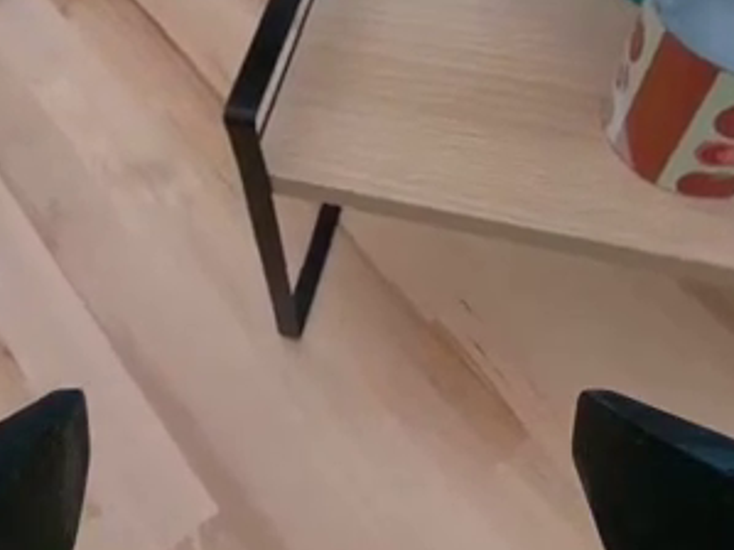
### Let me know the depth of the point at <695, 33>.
235 mm

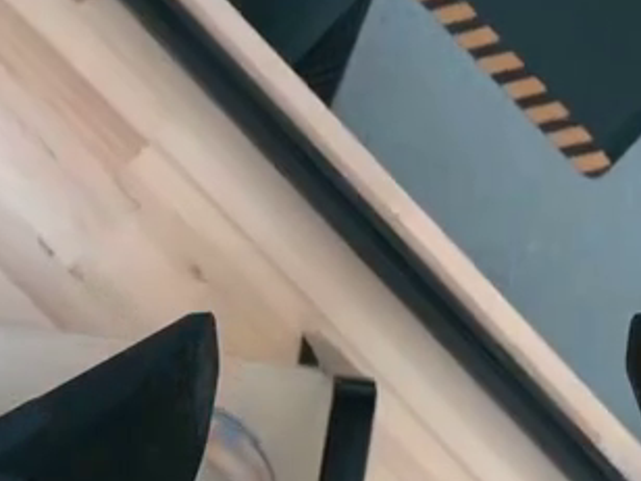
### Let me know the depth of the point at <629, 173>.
1219 mm

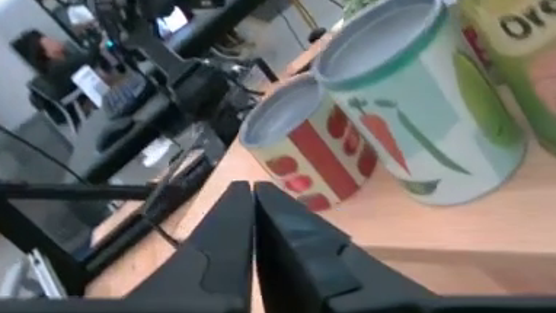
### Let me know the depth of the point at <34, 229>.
714 mm

